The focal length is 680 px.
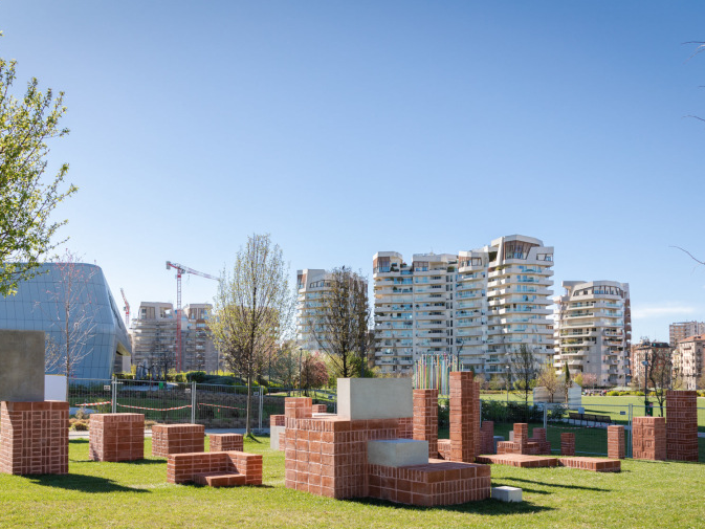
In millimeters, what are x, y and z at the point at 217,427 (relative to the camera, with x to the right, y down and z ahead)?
(-5446, 6574, 27220)

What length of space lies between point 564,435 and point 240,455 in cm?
1074

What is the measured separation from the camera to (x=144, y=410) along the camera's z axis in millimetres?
28410

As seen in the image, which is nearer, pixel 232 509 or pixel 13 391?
pixel 232 509

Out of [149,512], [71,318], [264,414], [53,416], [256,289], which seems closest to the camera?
[149,512]

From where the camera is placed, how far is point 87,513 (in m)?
7.59

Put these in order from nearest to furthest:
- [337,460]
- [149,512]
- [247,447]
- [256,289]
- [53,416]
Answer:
1. [149,512]
2. [337,460]
3. [53,416]
4. [247,447]
5. [256,289]

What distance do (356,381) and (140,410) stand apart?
70.3 feet

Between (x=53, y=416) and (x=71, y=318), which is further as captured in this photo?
(x=71, y=318)

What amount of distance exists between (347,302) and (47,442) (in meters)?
27.9

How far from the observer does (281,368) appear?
216 ft

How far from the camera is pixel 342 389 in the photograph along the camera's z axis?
9.89m

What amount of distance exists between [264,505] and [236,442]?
450cm

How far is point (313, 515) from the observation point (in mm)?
7960

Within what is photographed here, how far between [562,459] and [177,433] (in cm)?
811

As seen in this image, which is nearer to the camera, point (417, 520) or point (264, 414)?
point (417, 520)

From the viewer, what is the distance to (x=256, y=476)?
418 inches

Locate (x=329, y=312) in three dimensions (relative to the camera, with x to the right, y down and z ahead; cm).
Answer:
(-141, 291, 4110)

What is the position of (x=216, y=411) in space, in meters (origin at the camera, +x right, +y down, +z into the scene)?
(-6.16, 6.63, 30.57)

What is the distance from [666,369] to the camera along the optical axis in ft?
225

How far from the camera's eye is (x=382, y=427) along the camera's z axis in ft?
32.4

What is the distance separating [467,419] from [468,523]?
6.80 meters

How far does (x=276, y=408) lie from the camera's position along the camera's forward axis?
33777 mm
